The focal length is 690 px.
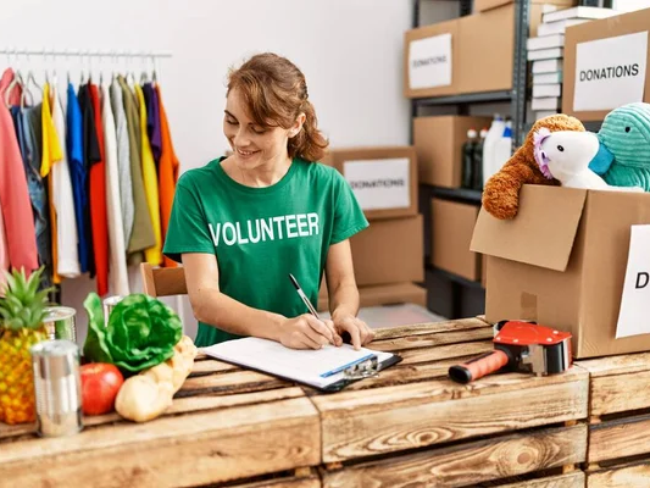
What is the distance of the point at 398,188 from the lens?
3322 millimetres

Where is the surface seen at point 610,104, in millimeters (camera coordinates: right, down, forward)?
(892, -436, 2152)

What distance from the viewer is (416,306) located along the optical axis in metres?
3.35

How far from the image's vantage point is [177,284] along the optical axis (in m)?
1.88

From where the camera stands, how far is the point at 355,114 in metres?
3.70

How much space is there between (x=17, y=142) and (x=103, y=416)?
2049 millimetres

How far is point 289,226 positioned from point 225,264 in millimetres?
185

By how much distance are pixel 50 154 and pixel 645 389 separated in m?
2.36

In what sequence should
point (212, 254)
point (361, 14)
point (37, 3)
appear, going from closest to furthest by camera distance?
point (212, 254) → point (37, 3) → point (361, 14)

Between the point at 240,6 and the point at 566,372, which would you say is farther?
the point at 240,6

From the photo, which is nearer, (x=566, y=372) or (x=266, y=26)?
(x=566, y=372)

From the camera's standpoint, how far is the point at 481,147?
3146mm

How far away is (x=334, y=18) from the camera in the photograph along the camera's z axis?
3.58 m

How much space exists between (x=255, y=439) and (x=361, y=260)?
2331mm

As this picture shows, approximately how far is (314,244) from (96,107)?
1.53 meters

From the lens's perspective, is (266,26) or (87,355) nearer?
(87,355)

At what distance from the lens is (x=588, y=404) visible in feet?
3.80

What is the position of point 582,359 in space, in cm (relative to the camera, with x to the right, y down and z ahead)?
(46, 20, 122)

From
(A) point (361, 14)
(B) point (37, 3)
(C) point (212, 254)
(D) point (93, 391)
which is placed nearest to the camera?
(D) point (93, 391)

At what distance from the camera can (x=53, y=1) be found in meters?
3.09

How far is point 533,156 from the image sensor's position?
130 centimetres

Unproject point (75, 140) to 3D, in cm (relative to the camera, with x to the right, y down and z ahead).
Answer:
(-101, -41, 281)

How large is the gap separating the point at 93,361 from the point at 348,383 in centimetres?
40
